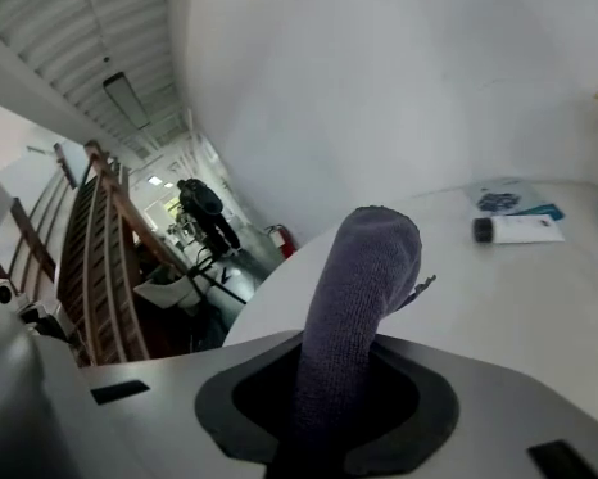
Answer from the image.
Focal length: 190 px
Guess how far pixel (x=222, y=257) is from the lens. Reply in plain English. Maybe 3381 mm.
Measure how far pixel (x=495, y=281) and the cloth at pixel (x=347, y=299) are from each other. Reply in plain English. Around 198 mm.
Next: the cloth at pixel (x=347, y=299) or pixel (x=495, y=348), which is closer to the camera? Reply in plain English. The cloth at pixel (x=347, y=299) sits closer.
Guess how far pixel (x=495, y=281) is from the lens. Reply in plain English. About 142 mm from the camera.
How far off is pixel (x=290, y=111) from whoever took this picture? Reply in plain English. It's about 666 mm away.
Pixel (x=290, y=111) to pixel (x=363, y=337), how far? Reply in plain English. Best guess: 795 mm.
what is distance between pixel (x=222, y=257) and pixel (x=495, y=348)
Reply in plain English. Roughly 3617 mm in a straight line.
